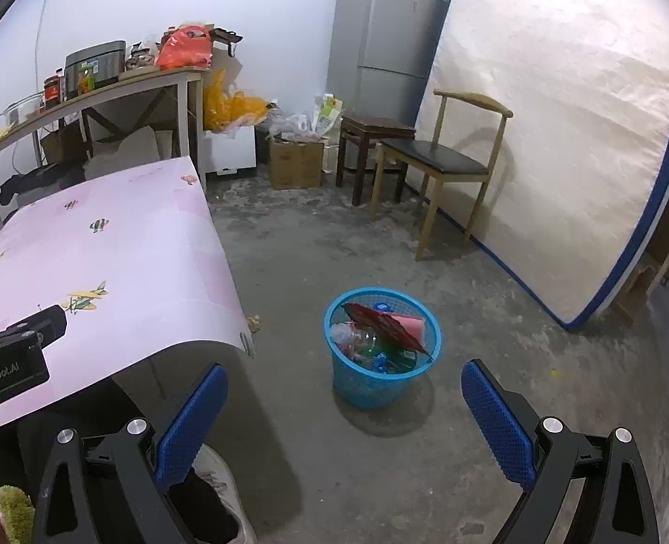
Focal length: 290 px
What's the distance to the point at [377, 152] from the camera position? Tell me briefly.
Around 135.3 centimeters.
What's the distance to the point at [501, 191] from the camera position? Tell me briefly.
Around 116.6 centimeters.
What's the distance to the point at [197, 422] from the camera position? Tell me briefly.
Around 8.2 centimeters.
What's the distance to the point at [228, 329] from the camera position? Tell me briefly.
Around 28.2 centimeters.
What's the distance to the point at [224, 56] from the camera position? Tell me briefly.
Around 161.4 centimeters.
